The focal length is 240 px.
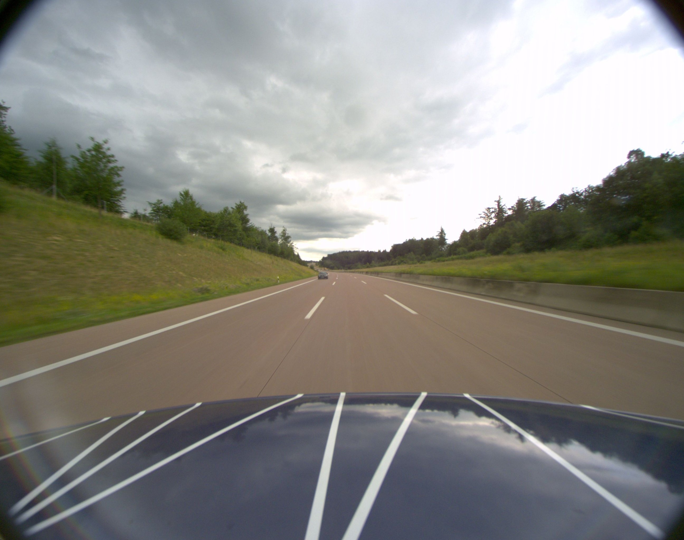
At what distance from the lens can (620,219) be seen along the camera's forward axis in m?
38.1

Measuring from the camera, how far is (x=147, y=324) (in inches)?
326

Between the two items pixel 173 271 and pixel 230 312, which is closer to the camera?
pixel 230 312

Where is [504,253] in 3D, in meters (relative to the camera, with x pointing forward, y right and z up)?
(59.74, 40.13, 4.78)

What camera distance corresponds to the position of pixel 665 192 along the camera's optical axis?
34.6m

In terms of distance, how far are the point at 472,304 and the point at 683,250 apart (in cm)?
3482

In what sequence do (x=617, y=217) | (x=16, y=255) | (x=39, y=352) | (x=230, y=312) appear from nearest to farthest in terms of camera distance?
(x=39, y=352) → (x=230, y=312) → (x=16, y=255) → (x=617, y=217)

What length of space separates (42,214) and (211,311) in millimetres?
18951

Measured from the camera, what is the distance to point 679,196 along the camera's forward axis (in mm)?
31127

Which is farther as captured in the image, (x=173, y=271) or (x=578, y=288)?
(x=173, y=271)

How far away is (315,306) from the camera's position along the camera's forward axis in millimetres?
10973

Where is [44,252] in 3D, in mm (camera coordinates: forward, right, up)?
(13736, -17092, 1127)

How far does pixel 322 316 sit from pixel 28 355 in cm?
706

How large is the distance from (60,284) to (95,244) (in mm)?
8234

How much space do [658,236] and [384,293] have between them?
40464 millimetres

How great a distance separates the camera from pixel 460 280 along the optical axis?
14.8 meters

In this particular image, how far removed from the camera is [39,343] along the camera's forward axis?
6343 millimetres

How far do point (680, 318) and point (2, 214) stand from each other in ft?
98.6

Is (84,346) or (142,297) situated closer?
(84,346)

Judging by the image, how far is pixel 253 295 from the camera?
672 inches

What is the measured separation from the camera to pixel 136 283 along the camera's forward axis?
51.9 ft

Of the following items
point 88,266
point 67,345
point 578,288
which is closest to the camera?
point 67,345

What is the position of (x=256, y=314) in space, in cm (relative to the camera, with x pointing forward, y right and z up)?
(959, -346, -166)
